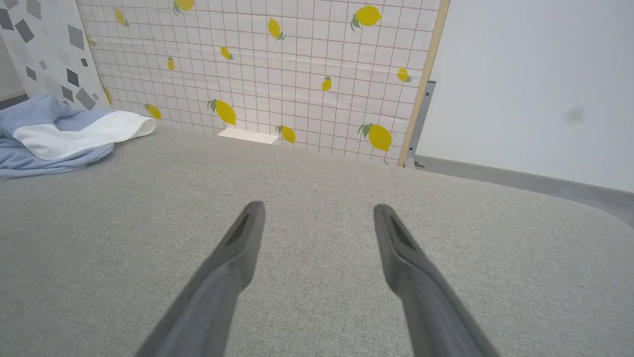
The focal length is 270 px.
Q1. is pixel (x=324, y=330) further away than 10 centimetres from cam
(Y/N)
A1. Y

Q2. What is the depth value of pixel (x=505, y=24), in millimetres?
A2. 858 millimetres

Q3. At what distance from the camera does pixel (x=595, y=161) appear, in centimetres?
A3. 100.0 centimetres

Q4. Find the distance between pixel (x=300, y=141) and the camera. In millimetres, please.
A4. 1025 millimetres

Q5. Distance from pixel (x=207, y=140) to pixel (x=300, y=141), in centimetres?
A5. 54.5 centimetres

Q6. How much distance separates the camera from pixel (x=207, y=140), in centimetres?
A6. 50.4 centimetres

